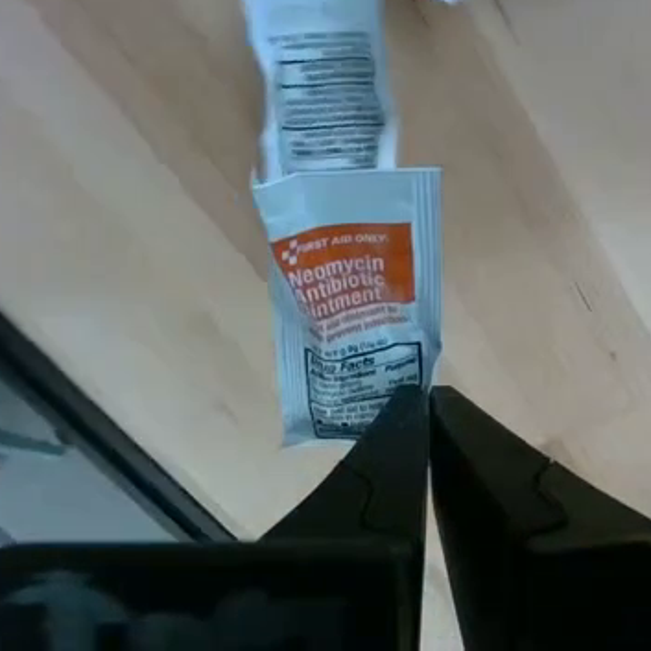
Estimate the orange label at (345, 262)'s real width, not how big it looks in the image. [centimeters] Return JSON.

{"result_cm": 1.5}

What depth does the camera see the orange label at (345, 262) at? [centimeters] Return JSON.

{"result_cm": 11.0}

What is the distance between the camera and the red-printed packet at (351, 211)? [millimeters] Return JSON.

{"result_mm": 108}

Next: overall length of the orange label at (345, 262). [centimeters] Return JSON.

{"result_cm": 2.3}

